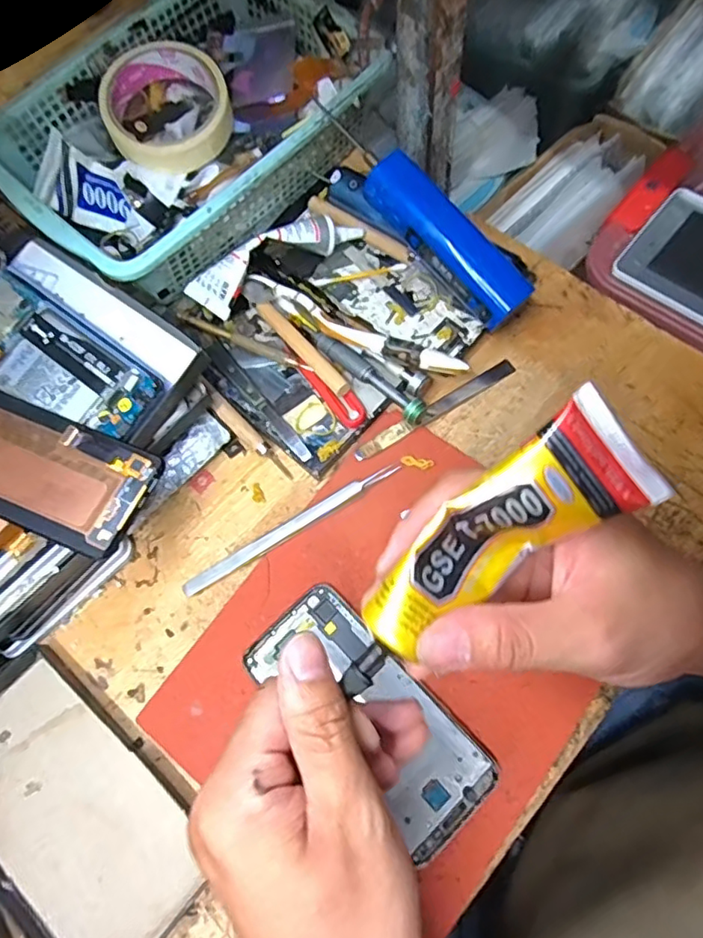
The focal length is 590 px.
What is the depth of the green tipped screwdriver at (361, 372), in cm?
40.4
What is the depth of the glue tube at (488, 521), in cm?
21.8
